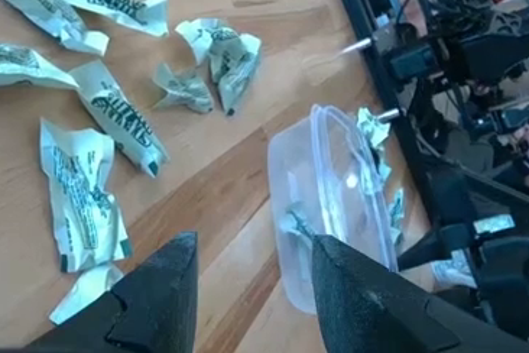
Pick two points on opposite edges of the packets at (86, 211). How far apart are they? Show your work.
Physical size ≈ 5.6 cm
Edges: (72, 130), (96, 265)
Apparent size = √((96 - 72)² + (265 - 130)²) = 137 px
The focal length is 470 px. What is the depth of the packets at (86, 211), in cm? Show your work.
Depth = focal length × physical size / apparent size = 470 × 5.6 / 137 = 19.2 cm
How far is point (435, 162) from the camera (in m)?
0.695
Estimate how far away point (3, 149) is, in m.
0.167
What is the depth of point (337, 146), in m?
0.340
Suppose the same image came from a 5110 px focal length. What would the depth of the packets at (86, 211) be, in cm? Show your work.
Depth = focal length × physical size / apparent size = 5110 × 5.6 / 137 = 208.9 cm
